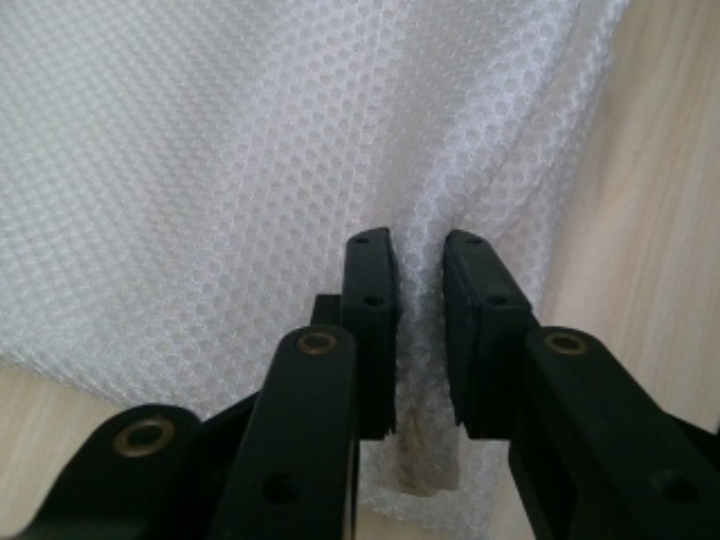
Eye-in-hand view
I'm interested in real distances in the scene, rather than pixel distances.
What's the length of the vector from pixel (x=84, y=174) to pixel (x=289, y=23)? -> around 80 mm
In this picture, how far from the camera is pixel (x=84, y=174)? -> around 155 mm
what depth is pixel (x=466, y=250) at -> around 96 mm
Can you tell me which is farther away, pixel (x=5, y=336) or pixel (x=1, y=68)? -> pixel (x=1, y=68)
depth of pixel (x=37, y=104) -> around 165 mm
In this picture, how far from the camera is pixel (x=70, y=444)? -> around 143 mm
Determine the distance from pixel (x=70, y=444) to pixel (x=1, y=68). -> around 125 mm
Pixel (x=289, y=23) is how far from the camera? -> around 155 mm
